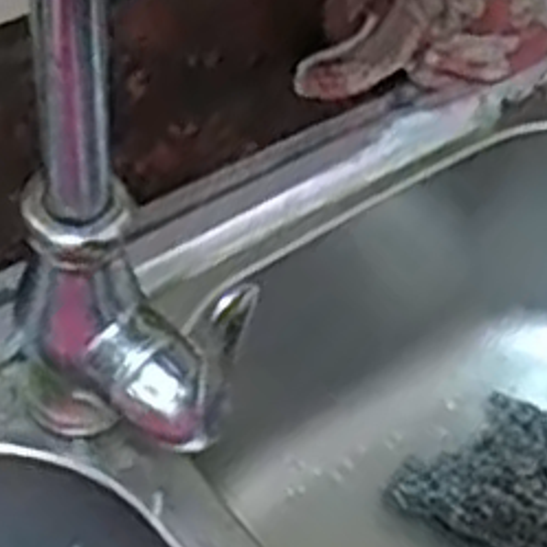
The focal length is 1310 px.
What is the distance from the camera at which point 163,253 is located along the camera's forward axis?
62.8 centimetres

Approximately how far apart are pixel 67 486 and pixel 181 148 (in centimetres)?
20.7

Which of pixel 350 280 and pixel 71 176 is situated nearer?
pixel 71 176

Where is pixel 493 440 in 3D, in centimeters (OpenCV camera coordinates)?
(13.0, 9.9, 79.5)

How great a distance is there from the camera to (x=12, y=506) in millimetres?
580

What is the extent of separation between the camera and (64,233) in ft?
1.56

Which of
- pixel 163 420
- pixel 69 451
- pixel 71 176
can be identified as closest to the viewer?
pixel 71 176

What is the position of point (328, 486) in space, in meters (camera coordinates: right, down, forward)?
(0.032, 0.126, 0.789)

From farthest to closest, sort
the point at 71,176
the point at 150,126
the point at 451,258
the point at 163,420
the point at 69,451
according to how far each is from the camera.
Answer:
the point at 451,258
the point at 150,126
the point at 69,451
the point at 163,420
the point at 71,176

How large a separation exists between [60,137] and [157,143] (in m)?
0.25

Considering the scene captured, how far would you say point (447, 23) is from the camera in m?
0.74

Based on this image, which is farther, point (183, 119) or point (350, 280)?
point (350, 280)

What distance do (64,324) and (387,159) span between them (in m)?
0.26

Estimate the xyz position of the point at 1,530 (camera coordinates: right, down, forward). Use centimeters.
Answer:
(-12.4, 11.6, 59.5)

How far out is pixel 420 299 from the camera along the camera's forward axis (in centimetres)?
87.9

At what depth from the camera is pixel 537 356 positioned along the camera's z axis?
86.3cm

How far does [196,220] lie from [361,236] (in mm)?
250

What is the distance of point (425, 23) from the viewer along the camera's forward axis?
73.7 centimetres

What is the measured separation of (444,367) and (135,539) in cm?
37.7

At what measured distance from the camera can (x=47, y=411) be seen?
0.58 metres

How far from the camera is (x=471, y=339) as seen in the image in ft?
2.89

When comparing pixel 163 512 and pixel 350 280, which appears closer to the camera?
pixel 163 512

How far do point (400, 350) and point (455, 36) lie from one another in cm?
24.0
